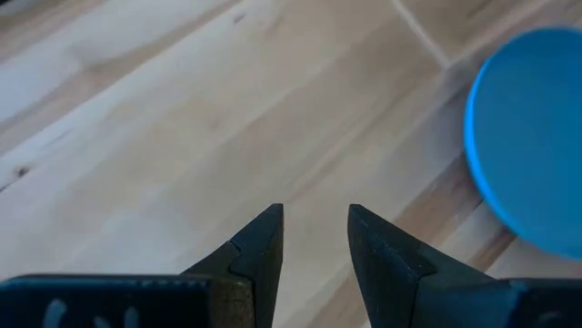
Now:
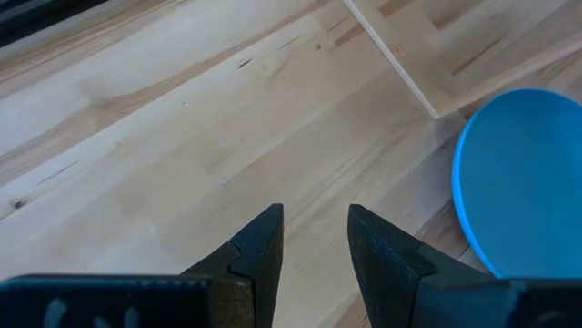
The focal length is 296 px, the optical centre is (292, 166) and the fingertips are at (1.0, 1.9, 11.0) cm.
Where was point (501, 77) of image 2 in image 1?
[519, 9]
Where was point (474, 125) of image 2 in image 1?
[488, 70]
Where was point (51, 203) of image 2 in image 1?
[53, 170]
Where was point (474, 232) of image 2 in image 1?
[489, 188]
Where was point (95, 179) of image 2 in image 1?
[94, 144]
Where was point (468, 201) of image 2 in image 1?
[482, 155]
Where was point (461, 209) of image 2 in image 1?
[475, 163]
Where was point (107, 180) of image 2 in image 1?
[107, 145]
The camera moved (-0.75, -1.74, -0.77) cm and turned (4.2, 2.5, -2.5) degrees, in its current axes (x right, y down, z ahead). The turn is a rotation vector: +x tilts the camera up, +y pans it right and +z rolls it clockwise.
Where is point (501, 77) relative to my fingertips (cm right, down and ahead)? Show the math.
Same point in image 1: (519, 9)
Lens distortion: small
Corrected for the turn = (519, 9) rotated by (-4.2, -2.5, 2.5) degrees = (498, 49)
Parallax in y = 49 - 77 = -28 px
Pixels from centre = 49 - 166 = -117 px
Depth = (focal length * move down - pixels from centre * move ahead) / parallax = (296 * (-1.74) - (-117) * (-0.77)) / (-28) = (-515.04 - 90.09) / (-28) = -605.13 / (-28) = 21.6 cm
Right of the camera: about 15.5 cm
Down from the camera: about -6.6 cm
From the fingertips = (right, down, depth) - fingertips = (15.5, -6.6, 21.6) - (1.0, 1.9, 11.0) = (14.5, -8.5, 10.6) cm
Between the fingers? no
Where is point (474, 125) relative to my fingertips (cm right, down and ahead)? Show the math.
Same point in image 1: (488, 70)
Lens distortion: small
Corrected for the turn = (488, 70) rotated by (-4.2, -2.5, 2.5) degrees = (470, 104)
Parallax in y = 104 - 125 = -21 px
Pixels from centre = 104 - 166 = -62 px
Depth = (focal length * move down - pixels from centre * move ahead) / parallax = (296 * (-1.74) - (-62) * (-0.77)) / (-21) = (-515.04 - 47.74) / (-21) = -562.78 / (-21) = 26.8 cm
Right of the camera: about 16.6 cm
Down from the camera: about -3.8 cm
From the fingertips = (right, down, depth) - fingertips = (16.6, -3.8, 26.8) - (1.0, 1.9, 11.0) = (15.6, -5.7, 15.8) cm
Between the fingers? no
